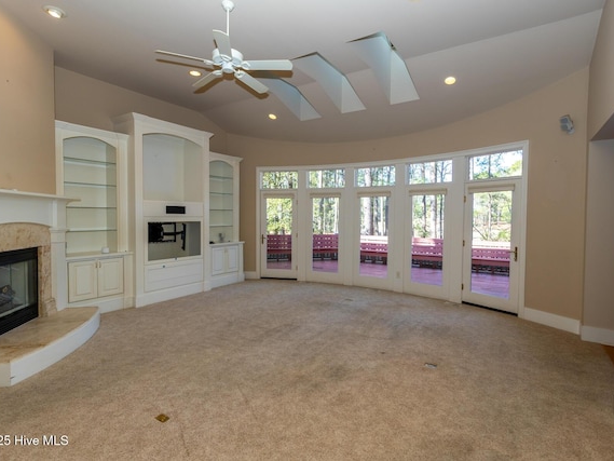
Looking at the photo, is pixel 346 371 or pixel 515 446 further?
pixel 346 371

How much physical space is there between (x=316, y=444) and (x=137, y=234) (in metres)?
4.18

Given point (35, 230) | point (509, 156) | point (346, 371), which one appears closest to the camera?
point (346, 371)

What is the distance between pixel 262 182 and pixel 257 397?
5.32 m

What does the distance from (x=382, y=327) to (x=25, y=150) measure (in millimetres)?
4554

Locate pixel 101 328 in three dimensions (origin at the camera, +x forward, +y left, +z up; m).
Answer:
(4.13, 2.48, -1.19)

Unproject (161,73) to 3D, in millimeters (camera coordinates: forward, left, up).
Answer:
(4851, 2076, 2237)

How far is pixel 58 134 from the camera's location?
4418 mm

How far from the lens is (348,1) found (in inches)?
122

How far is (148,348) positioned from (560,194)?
5097 millimetres

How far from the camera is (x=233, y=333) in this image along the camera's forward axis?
3985 millimetres

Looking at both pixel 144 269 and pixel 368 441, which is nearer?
pixel 368 441

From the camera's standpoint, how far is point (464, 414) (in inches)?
91.7

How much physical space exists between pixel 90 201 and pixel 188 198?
5.04 ft

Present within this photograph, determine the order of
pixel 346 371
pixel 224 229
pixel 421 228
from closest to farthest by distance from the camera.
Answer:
1. pixel 346 371
2. pixel 421 228
3. pixel 224 229

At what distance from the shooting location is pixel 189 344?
3.62 metres

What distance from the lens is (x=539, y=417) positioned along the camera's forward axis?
228 cm

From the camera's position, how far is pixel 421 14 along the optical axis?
3.23 metres

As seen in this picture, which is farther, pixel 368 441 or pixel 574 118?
pixel 574 118

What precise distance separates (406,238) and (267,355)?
11.7ft

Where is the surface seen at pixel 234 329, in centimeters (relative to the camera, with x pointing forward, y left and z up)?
(410, 87, -121)

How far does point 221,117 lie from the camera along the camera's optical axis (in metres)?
6.62

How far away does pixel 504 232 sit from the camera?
4.77 m
